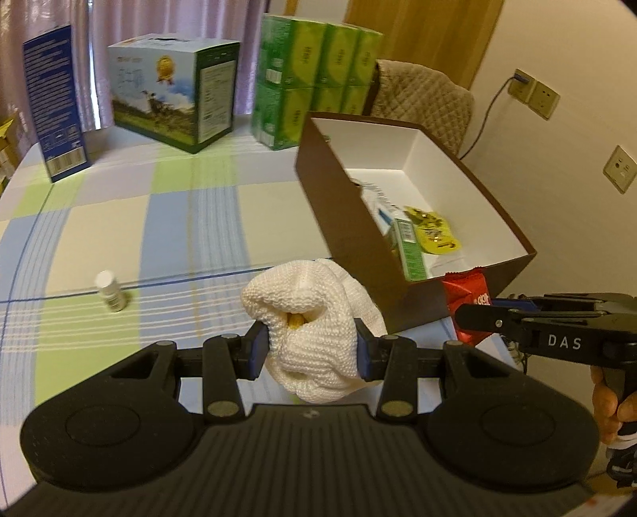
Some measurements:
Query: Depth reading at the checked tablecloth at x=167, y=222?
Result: It's about 39.4 cm away.
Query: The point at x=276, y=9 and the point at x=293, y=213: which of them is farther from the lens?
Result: The point at x=276, y=9 lies farther out.
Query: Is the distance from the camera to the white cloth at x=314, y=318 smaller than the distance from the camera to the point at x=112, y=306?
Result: yes
